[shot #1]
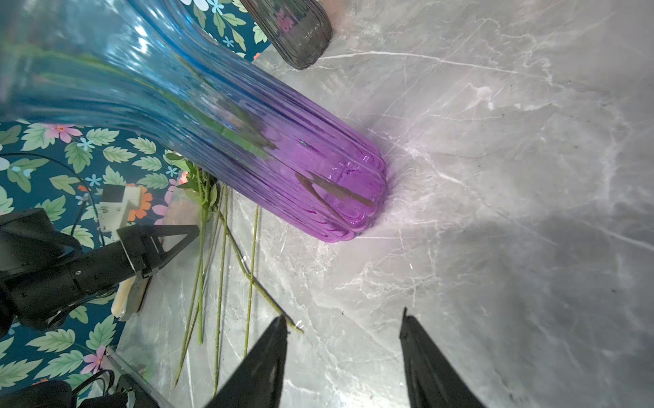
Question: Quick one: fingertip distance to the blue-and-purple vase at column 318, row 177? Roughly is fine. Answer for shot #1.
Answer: The distance from the fingertips to the blue-and-purple vase at column 318, row 177 is 10 cm.

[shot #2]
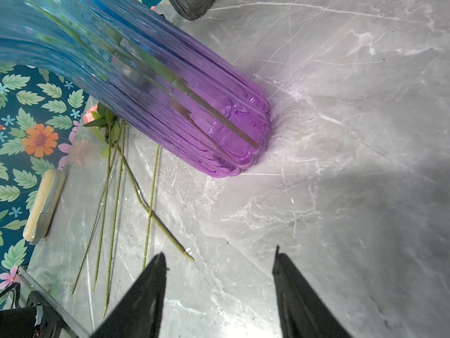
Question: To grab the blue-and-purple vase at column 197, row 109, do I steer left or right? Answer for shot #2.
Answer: To bring the tool in line with the blue-and-purple vase at column 197, row 109, nudge it left.

